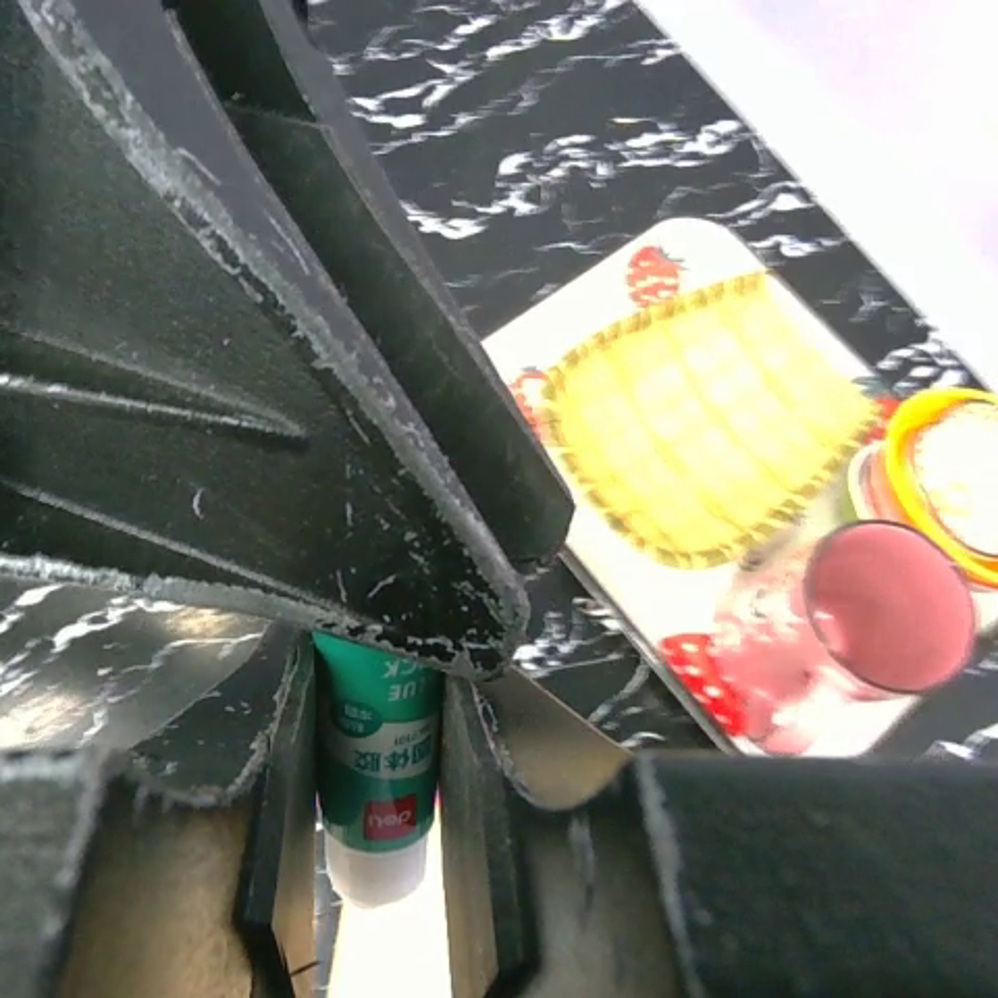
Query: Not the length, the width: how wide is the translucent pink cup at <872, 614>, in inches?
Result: I'd say 3.1in.
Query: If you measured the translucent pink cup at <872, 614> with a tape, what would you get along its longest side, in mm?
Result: Estimated 132mm.
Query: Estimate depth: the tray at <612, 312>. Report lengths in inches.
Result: Somewhere near 22.5in.
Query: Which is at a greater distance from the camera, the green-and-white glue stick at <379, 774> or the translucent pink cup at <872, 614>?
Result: The translucent pink cup, it's more distant.
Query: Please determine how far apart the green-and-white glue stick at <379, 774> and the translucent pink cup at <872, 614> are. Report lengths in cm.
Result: Just about 38.3cm.
